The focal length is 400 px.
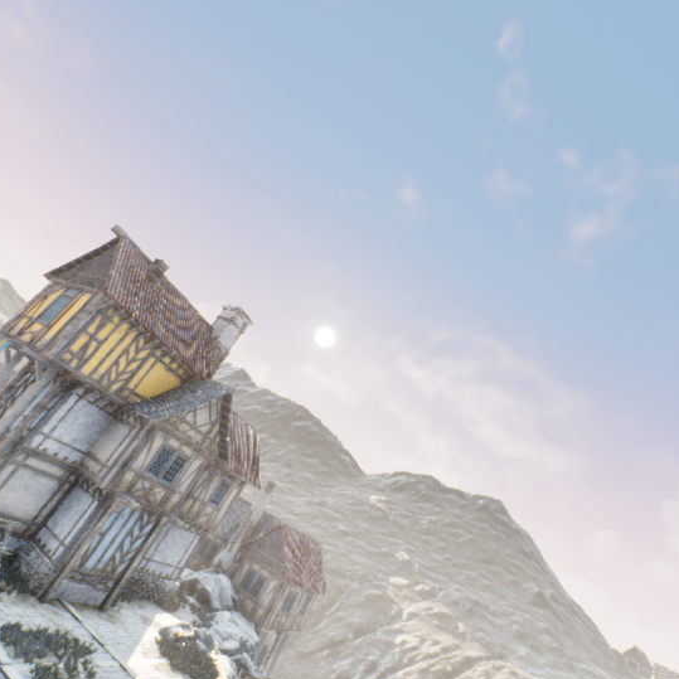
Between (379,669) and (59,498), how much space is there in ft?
151

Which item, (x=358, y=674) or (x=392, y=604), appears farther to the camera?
(x=392, y=604)

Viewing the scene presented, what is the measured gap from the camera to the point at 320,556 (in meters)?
33.5

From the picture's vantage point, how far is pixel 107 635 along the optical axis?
47.4ft

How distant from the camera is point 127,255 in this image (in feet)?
58.8

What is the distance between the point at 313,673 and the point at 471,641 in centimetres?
2909

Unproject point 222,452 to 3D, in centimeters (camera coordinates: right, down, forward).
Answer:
(-576, 567, 1995)

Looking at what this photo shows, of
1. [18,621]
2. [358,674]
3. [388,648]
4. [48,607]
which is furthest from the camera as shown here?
[388,648]

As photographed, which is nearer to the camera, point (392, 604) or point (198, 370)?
point (198, 370)

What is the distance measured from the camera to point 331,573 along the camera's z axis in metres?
63.7

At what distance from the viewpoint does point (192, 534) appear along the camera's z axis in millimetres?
21683

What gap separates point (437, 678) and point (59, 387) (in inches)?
2142

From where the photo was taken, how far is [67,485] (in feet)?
55.3

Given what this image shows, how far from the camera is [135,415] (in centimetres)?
1723

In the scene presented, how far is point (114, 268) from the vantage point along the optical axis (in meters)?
16.7

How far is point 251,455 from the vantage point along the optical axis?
24.6m

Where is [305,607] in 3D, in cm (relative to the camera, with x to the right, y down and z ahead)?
(-255, 2048, 3012)

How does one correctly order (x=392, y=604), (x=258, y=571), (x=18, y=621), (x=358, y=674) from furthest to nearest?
(x=392, y=604)
(x=358, y=674)
(x=258, y=571)
(x=18, y=621)

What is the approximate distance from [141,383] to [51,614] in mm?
8627

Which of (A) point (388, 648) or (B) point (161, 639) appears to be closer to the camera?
(B) point (161, 639)

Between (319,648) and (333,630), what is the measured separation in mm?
3938

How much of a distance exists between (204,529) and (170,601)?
361 centimetres

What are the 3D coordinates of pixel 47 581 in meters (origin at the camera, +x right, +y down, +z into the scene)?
(-10.59, 8.83, 14.71)
